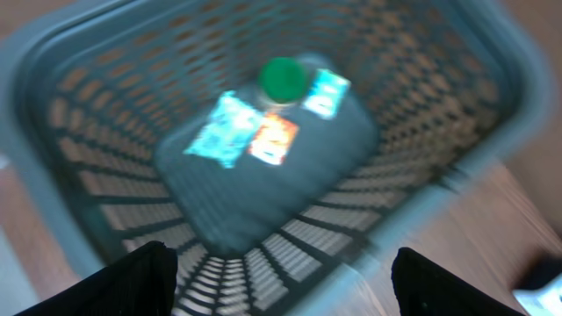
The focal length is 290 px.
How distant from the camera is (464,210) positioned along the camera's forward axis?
54.2cm

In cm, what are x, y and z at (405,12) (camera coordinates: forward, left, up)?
(35.5, -15.5, 18.4)

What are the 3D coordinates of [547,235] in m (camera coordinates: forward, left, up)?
(0.557, -0.523, -0.152)

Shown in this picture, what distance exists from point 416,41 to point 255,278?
0.35m

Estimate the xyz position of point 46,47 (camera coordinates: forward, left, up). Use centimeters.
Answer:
(22.8, 19.0, 9.0)

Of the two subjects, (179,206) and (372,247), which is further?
(179,206)

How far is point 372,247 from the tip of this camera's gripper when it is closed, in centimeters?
15.2

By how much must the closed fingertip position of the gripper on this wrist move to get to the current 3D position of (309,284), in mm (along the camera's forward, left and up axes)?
(122, -22, -63)

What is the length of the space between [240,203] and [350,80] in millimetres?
290

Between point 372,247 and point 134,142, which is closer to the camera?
point 372,247

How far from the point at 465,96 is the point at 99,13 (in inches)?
15.37

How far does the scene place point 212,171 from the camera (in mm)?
457

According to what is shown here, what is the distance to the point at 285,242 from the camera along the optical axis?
1.192 feet

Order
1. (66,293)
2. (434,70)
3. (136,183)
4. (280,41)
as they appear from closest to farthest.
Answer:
(66,293), (136,183), (434,70), (280,41)

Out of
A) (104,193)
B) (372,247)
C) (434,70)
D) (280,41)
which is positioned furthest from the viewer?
(280,41)

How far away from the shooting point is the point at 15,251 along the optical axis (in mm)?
411

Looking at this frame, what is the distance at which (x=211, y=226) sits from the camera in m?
0.44

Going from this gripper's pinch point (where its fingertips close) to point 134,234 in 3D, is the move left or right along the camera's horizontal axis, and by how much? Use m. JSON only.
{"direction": "left", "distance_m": 0.135}

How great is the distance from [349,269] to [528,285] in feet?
1.73

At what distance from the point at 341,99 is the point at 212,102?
0.737 ft

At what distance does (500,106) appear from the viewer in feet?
0.98

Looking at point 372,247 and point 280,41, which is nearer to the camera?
point 372,247

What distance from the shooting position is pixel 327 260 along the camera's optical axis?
241mm

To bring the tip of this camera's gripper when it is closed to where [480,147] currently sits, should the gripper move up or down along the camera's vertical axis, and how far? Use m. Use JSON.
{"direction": "up", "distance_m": 0.044}

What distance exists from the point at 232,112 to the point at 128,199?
0.23 metres

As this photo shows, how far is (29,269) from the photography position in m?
0.41

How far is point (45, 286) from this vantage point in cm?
40.8
